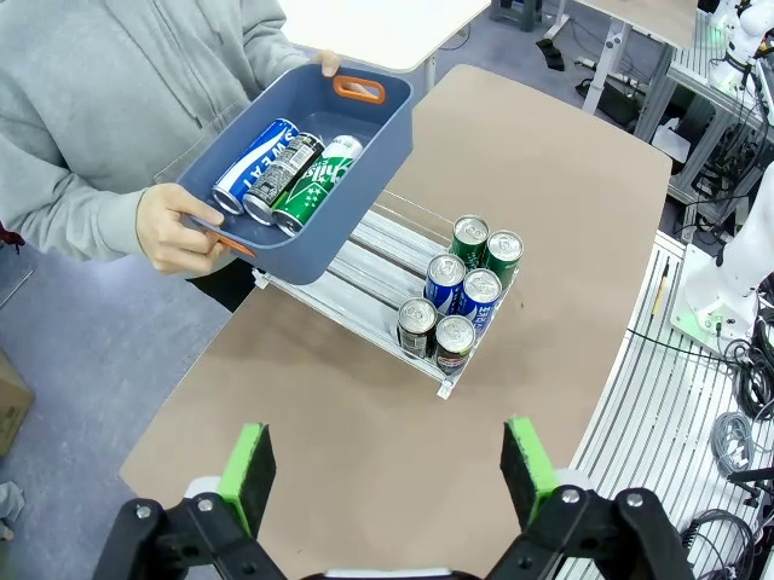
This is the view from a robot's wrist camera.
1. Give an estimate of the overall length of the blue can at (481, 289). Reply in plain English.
Roughly 0.071 m at its longest.
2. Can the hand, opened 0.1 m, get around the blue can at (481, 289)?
yep
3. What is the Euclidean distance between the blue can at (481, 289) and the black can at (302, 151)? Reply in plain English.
It's about 0.290 m.
